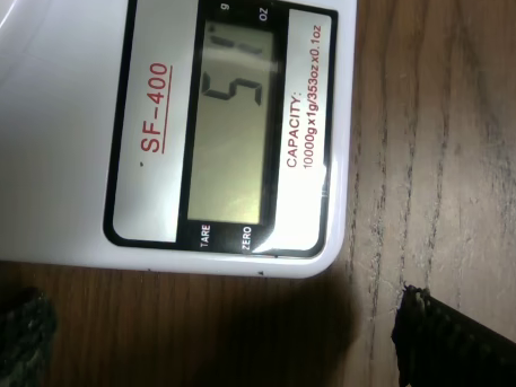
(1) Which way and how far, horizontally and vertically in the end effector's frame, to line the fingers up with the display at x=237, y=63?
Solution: Right by 3 millimeters, up by 58 millimeters.
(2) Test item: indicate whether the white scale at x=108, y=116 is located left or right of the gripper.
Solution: Left.
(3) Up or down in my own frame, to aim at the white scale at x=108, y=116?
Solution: Up.
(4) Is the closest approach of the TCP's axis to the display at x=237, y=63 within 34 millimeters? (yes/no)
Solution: No.
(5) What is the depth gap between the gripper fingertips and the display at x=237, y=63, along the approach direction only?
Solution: Approximately 31 millimeters.
